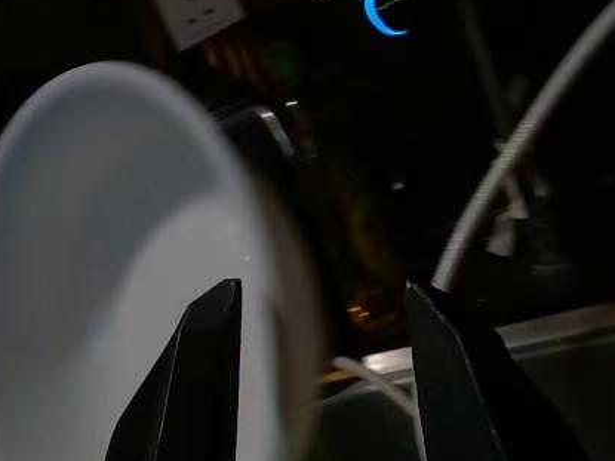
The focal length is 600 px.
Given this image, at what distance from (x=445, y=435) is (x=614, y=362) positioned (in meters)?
0.41

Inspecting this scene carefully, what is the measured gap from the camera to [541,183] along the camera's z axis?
488 mm

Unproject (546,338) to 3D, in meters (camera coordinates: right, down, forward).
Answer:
(0.175, 0.080, 0.455)

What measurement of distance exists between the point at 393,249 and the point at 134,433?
45.0 centimetres

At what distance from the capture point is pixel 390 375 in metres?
0.49

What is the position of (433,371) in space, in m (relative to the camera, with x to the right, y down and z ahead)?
(0.019, 0.021, 0.092)

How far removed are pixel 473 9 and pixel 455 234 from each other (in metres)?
0.21

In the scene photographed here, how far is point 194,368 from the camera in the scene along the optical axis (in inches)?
3.03

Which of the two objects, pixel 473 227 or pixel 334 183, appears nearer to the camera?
pixel 473 227

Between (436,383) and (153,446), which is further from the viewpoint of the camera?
(436,383)

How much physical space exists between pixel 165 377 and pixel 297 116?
17.75 inches

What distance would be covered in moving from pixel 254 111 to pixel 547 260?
0.26 metres

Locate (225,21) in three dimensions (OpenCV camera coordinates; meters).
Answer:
(-0.079, -0.199, 0.561)

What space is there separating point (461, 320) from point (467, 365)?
10mm

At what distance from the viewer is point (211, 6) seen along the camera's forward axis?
0.56 meters

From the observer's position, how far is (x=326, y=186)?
505 mm

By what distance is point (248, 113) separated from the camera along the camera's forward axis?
18.98 inches

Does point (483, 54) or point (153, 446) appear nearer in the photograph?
point (153, 446)

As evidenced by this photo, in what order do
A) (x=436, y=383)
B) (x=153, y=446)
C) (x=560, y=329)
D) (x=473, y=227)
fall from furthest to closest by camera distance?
(x=560, y=329) → (x=473, y=227) → (x=436, y=383) → (x=153, y=446)

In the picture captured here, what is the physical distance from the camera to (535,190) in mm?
487

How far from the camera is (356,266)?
513 mm

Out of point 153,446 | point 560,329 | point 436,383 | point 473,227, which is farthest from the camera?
point 560,329

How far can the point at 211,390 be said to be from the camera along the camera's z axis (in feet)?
0.25
